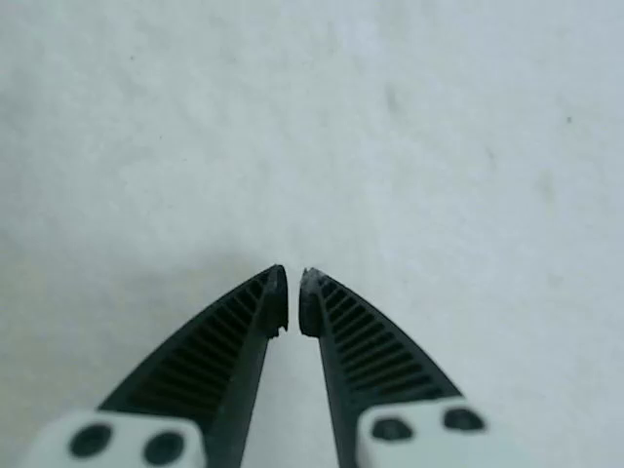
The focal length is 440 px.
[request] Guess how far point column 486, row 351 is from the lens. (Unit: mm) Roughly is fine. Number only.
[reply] 181
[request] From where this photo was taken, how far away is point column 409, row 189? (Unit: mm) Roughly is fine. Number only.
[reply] 184
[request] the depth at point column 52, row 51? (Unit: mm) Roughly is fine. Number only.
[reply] 162
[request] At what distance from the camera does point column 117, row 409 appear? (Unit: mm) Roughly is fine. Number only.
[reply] 83
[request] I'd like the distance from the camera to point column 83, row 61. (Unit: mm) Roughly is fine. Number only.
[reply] 163
